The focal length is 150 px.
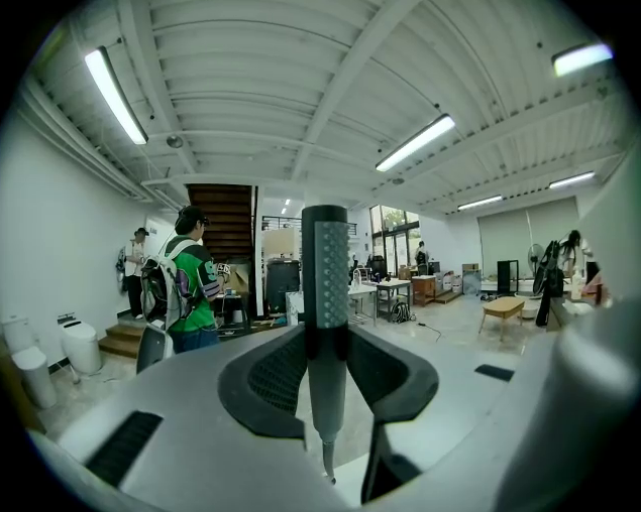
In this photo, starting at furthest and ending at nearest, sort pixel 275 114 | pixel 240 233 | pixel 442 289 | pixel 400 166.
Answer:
1. pixel 442 289
2. pixel 240 233
3. pixel 400 166
4. pixel 275 114

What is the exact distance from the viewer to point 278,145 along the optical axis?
1.831m

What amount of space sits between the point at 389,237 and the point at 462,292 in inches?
128.33

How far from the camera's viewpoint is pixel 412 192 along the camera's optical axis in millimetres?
3165

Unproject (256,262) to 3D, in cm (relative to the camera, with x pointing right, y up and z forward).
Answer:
(-108.5, -11.4, 249.2)

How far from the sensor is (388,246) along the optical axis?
545.6 cm

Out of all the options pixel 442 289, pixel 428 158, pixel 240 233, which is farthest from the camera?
pixel 442 289

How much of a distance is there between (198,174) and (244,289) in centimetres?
197.2

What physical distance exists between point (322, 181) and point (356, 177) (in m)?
0.691

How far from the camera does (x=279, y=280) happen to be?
8.426ft

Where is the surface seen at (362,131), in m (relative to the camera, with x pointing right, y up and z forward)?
(0.537, 1.602, 1.579)

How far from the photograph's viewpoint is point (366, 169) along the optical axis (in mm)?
2471

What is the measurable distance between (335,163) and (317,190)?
0.597 m

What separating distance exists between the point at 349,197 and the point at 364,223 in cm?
263.5

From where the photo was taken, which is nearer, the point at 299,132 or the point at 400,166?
the point at 299,132

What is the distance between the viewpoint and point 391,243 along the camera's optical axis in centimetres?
540.5

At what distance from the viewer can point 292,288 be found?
8.630 feet

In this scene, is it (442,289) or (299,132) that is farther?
(442,289)

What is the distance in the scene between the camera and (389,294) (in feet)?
9.369

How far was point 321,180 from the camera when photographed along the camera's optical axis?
8.954 ft

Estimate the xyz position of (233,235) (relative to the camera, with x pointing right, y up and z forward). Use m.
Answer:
(-2.108, 0.497, 3.400)

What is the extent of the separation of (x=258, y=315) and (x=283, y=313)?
0.412m

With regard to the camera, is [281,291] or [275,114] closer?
[275,114]
